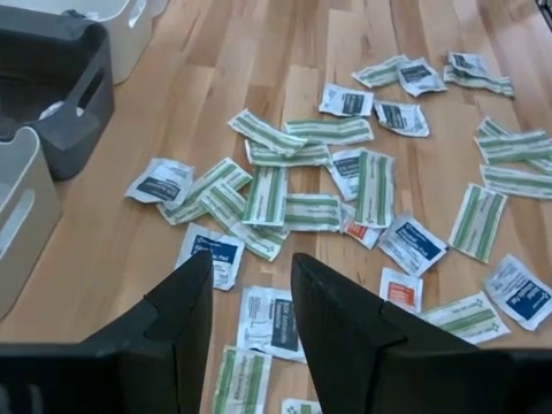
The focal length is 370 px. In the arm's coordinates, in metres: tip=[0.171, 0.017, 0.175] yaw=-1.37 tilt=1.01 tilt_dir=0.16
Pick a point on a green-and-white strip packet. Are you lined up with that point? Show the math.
Green-and-white strip packet: at (240, 390)
Where the gripper would land if lowered straight down: (226, 397)
Error right in the image ≈ 0.009 m
Error up in the image ≈ 0.005 m
Image right, in the arm's axes = (cos(yaw), sin(yaw)) = (cos(-1.37), sin(-1.37)) = (0.199, -0.980)
Image up, in the arm's axes = (-sin(yaw), cos(yaw)) = (0.980, 0.199)
Move = error right × image right + error up × image up = 0.009 × (0.199, -0.980) + 0.005 × (0.980, 0.199) = (0.007, -0.008) m
Goal = tip + move = (0.171, 0.017) + (0.007, -0.008) = (0.178, 0.009) m
Distance to move = √(0.007² + (-0.008)²) = 0.011 m
Lined up (within 0.02 m)? 0.011 < 0.02, so yes
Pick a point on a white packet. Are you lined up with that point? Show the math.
White packet: at (524, 298)
Where the gripper would land if lowered straight down: (226, 397)
Error right in the image ≈ 0.242 m
Error up in the image ≈ 0.073 m
Image right, in the arm's axes = (cos(yaw), sin(yaw)) = (cos(-1.37), sin(-1.37)) = (0.199, -0.980)
Image up, in the arm's axes = (-sin(yaw), cos(yaw)) = (0.980, 0.199)
Move = error right × image right + error up × image up = 0.242 × (0.199, -0.980) + 0.073 × (0.980, 0.199) = (0.120, -0.223) m
Goal = tip + move = (0.171, 0.017) + (0.120, -0.223) = (0.291, -0.206) m
Distance to move = √(0.120² + (-0.223)²) = 0.253 m
Lined up (within 0.02 m)? 0.253 ≥ 0.02, so no
